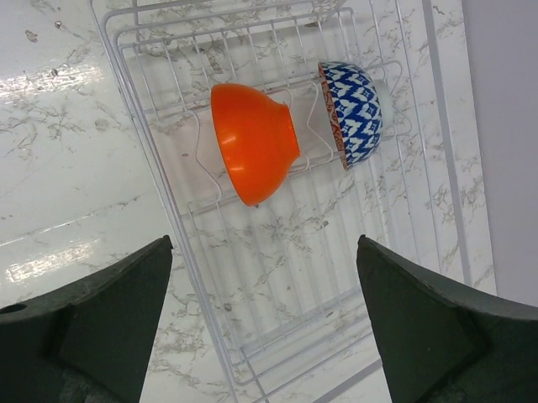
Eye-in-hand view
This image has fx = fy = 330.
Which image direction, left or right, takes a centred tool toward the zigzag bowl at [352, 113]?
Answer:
Right.
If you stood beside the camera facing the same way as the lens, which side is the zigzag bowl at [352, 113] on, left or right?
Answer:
Right.
